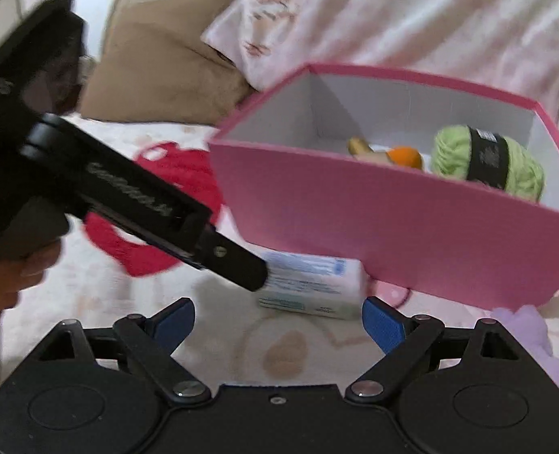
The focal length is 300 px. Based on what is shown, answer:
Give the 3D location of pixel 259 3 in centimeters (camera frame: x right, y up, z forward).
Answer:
(-2.7, 30.4, 32.8)

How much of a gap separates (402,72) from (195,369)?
0.32 metres

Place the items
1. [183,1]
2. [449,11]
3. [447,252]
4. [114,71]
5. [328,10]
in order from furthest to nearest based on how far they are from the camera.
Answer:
[114,71] > [183,1] > [328,10] > [449,11] > [447,252]

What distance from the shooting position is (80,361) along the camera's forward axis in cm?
5.9

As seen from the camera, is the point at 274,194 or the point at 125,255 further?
the point at 125,255

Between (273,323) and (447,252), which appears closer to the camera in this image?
(447,252)

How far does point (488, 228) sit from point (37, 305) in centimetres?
36.3

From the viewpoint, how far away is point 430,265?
17.4 cm

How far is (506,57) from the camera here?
0.22 metres

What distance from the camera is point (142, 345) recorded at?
71mm

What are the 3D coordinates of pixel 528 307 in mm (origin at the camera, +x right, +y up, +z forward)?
(173, -54, 151)

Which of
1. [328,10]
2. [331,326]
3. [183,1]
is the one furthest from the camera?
[183,1]

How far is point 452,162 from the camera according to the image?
0.22 m

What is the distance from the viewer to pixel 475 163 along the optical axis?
0.21m

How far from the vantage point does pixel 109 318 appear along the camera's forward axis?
20.8 centimetres

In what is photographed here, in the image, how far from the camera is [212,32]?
1.234 ft

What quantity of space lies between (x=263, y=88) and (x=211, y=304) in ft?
0.99

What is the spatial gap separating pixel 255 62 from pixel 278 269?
0.969ft

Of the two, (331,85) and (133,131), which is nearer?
(331,85)

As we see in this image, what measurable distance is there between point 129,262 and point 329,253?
17.9cm

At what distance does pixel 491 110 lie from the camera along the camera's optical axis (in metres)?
0.23

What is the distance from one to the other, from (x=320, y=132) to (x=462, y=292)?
0.824 ft

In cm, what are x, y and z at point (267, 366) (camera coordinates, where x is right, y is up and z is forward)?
(-0.8, -8.9, 17.8)
